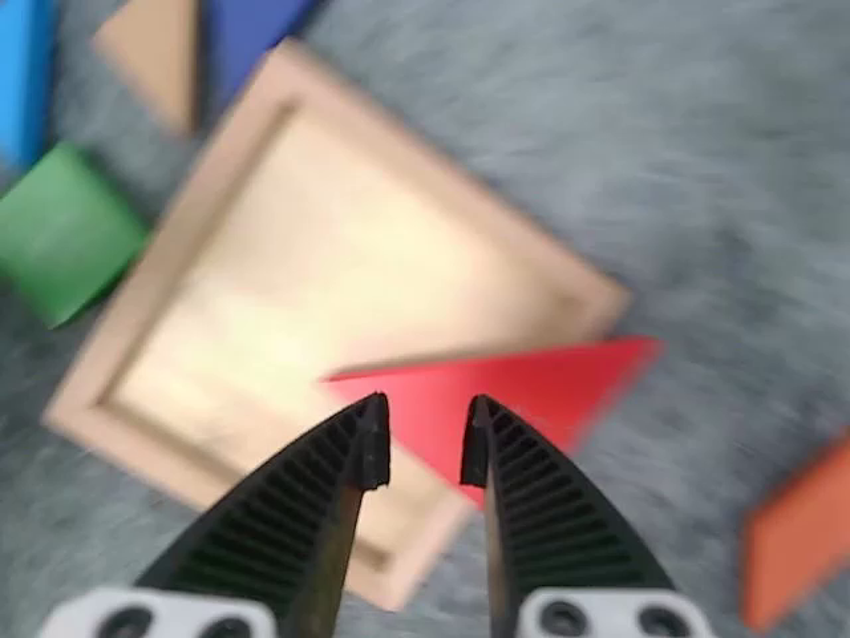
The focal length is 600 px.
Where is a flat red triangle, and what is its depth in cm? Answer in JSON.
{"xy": [545, 380], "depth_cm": 17.6}
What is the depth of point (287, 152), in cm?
17.2
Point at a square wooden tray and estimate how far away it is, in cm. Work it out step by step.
Pixel: (320, 266)
Edges: (200, 509), (456, 168)
Span in pixels = sqrt((456 - 200)^2 + (509 - 168)^2) = 426 px
Physical span: about 12.6 cm
Distance = focal length * physical span / span in pixels = 600 * 12.6 / 426 = 17.7 cm
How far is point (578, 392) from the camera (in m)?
0.176
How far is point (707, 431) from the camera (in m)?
0.191
